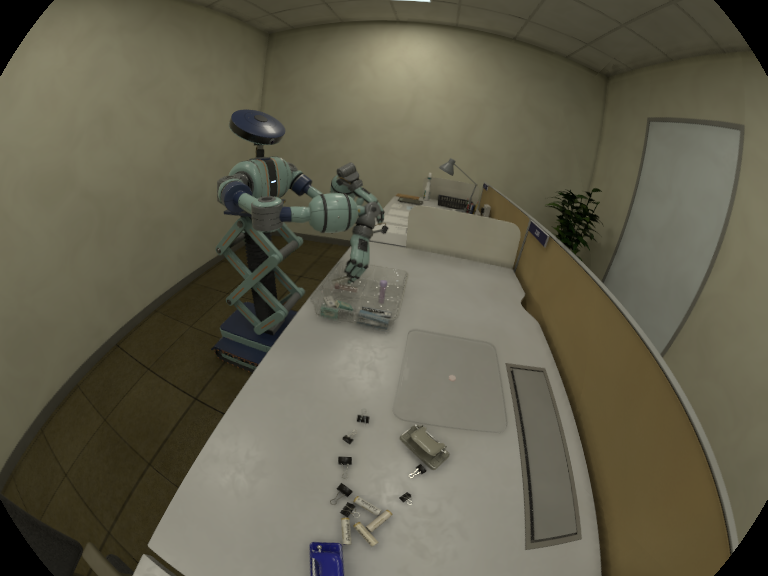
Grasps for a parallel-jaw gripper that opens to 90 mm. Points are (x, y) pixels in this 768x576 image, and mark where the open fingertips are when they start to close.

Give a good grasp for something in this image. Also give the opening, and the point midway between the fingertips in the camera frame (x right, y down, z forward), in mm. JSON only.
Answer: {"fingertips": [[408, 455], [436, 438]], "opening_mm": 69, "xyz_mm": [75, 306, 441]}

